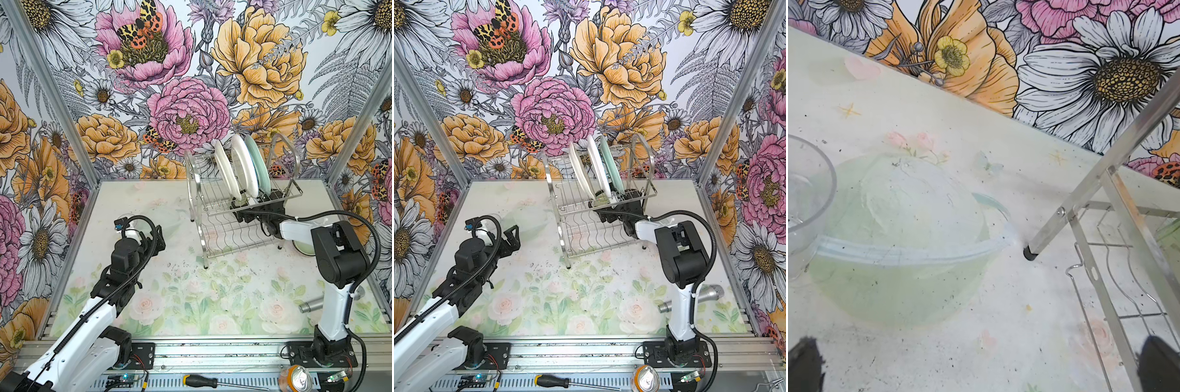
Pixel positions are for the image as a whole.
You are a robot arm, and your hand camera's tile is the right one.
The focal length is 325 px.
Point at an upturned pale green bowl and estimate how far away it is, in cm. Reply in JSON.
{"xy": [901, 255], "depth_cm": 32.0}
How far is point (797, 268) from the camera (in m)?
0.260
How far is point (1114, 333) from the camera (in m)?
0.269
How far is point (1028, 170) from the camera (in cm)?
49.0
